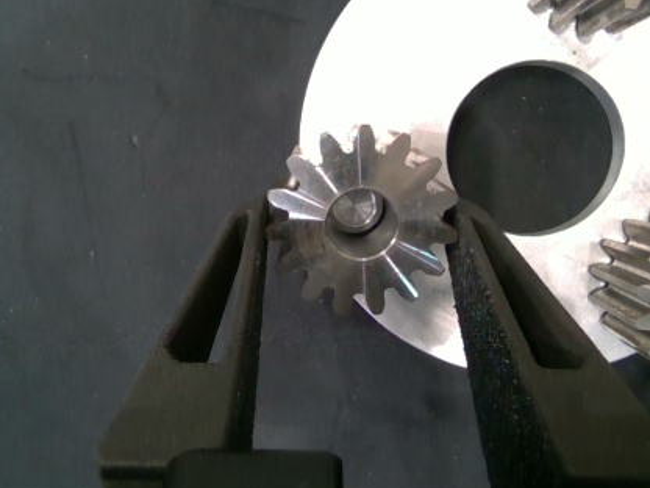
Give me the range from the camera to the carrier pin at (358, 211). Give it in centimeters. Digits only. 11.4
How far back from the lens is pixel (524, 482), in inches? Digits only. 3.0
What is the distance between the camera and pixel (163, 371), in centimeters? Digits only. 7.4
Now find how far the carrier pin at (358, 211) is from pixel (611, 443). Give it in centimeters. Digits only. 6.4
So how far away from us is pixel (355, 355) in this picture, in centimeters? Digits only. 16.9
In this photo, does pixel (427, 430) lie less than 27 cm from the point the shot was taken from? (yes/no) yes
